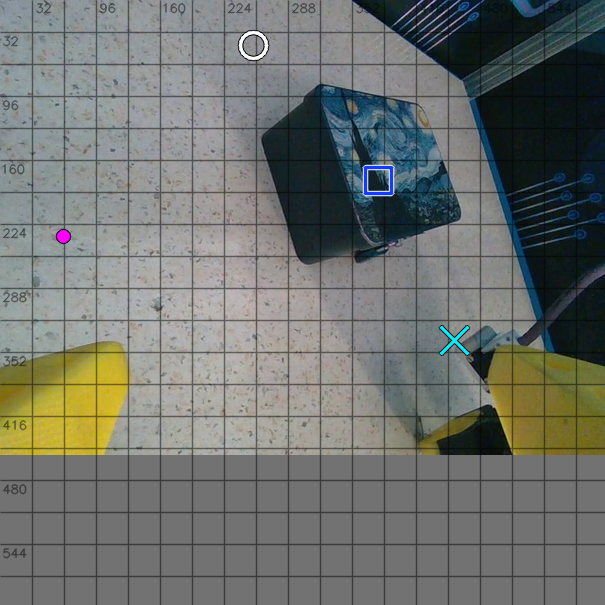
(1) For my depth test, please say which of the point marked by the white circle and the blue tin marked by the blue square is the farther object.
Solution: The point marked by the white circle
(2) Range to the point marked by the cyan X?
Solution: 43.6 cm
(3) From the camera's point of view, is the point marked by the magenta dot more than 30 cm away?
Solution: No
